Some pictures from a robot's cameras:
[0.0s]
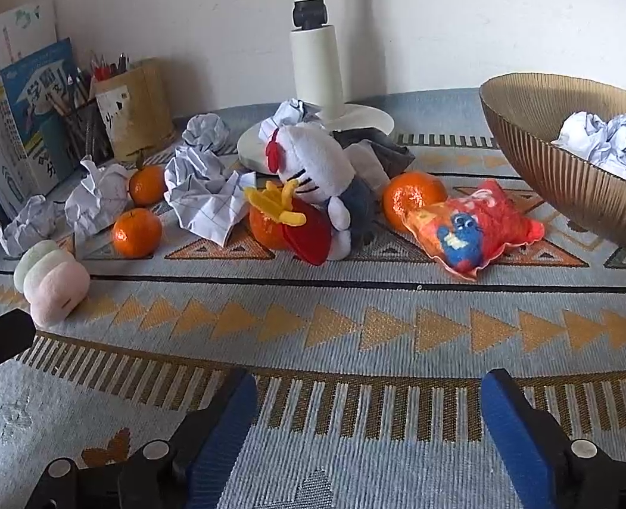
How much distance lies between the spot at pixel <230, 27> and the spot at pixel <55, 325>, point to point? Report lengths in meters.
0.380 metres

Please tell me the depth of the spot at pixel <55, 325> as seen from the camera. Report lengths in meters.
0.220 metres

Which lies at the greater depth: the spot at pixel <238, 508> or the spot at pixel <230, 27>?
The spot at pixel <230, 27>

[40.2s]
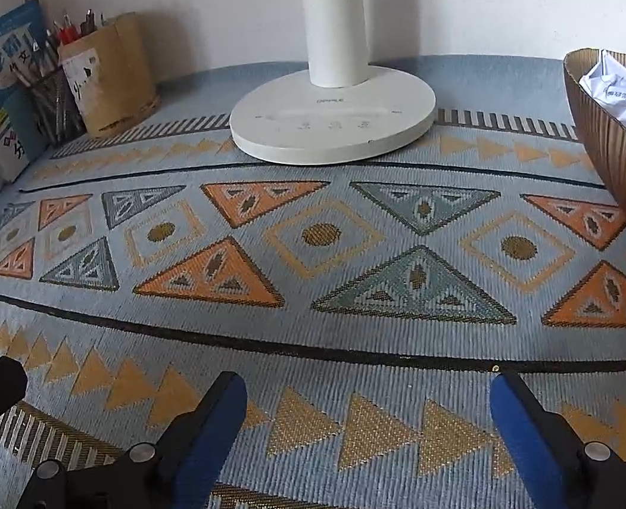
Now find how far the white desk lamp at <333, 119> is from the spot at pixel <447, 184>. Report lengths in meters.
0.090 metres

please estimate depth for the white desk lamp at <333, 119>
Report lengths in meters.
0.236 metres

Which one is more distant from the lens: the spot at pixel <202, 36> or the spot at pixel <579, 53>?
The spot at pixel <202, 36>

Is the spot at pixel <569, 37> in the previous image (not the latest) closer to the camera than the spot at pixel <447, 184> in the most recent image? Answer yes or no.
No

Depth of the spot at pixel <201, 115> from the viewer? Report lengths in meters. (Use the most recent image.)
0.322 metres

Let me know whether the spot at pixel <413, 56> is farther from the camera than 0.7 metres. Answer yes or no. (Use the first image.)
No

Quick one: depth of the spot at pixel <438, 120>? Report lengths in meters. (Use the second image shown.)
0.252 metres

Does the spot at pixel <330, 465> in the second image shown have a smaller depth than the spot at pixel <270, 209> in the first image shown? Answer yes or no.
Yes

